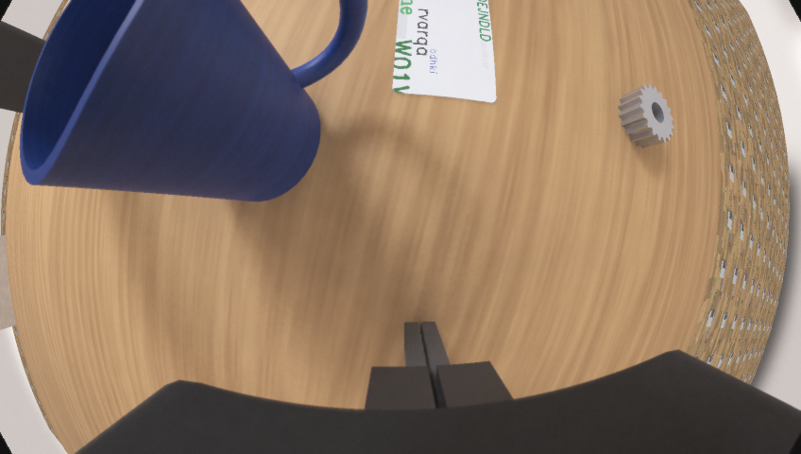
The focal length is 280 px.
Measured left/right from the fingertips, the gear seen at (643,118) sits 13cm to the right.
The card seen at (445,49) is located 15cm from the end effector's fingertips.
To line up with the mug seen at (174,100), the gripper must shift left.
